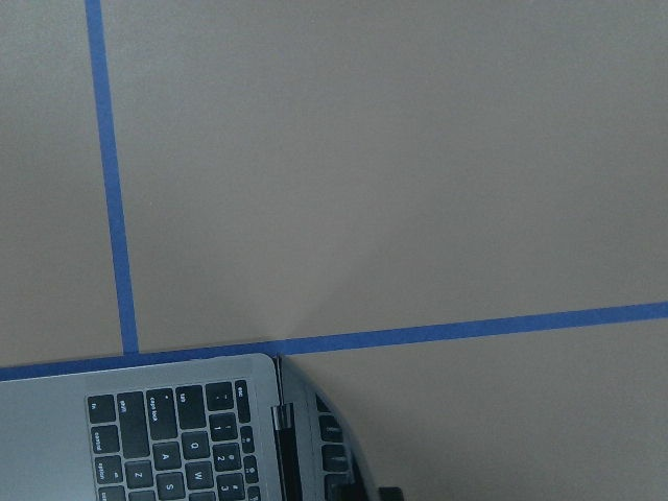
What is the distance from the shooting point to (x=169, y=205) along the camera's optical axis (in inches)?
12.25

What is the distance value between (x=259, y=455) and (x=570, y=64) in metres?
0.312

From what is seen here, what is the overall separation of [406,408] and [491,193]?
14.6 centimetres

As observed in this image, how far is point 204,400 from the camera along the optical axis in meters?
0.308

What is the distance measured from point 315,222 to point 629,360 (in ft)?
0.706

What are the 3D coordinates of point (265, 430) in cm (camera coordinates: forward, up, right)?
(30.7, -11.3, -4.3)

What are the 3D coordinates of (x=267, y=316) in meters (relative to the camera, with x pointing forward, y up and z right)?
(0.311, -0.041, -0.043)

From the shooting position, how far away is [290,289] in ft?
1.016

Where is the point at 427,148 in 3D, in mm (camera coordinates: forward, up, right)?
(304, 65, 59)

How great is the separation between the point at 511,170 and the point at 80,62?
28.3 cm

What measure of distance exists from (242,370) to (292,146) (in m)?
0.146

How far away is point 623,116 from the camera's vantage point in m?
0.298

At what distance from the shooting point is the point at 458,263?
1.002ft

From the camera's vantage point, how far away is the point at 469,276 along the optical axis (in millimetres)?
305

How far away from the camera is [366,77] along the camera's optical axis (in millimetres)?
304

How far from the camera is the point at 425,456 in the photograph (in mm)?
310

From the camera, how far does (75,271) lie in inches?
12.38

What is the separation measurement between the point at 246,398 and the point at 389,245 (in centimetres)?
13.2
